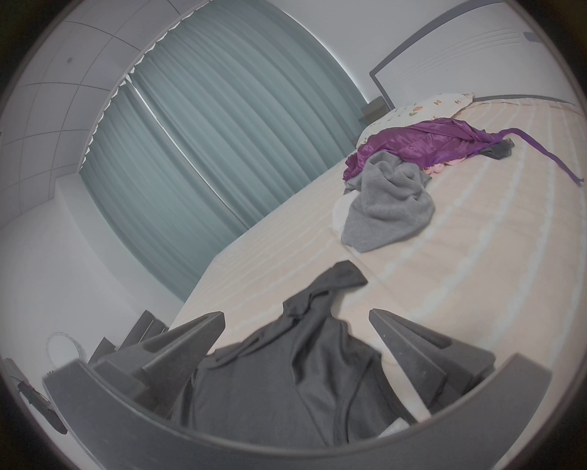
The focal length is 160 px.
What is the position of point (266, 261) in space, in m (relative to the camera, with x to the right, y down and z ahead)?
(-0.087, 0.085, 0.510)

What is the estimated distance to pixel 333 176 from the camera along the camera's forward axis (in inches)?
32.91

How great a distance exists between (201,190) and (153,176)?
61.7 centimetres

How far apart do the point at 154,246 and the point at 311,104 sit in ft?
7.818

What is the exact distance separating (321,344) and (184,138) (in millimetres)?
1820

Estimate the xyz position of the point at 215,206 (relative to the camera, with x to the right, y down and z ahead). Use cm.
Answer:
(-78.0, -28.8, 148.6)

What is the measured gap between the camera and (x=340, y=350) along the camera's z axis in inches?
6.13

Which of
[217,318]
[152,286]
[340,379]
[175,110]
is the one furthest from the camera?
[152,286]

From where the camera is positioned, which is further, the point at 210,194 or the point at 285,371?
the point at 210,194

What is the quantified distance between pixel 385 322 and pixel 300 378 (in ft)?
0.470

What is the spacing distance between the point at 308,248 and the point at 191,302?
77.1 cm

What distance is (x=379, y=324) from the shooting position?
0.079 metres

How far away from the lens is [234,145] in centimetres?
126.9

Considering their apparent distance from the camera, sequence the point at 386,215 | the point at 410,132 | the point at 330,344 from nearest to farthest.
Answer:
the point at 330,344
the point at 386,215
the point at 410,132

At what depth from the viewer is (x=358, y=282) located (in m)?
0.209

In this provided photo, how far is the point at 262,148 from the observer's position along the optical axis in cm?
129.9

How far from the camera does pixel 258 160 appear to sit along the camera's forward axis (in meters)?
1.342

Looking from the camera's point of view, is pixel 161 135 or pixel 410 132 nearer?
pixel 410 132

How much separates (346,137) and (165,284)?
116.45 inches

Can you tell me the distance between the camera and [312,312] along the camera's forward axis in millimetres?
195

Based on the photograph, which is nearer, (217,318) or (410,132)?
(217,318)

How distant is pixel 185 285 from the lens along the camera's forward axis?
189.6 cm

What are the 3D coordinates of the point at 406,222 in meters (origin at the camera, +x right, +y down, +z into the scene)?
(0.171, -0.019, 0.208)
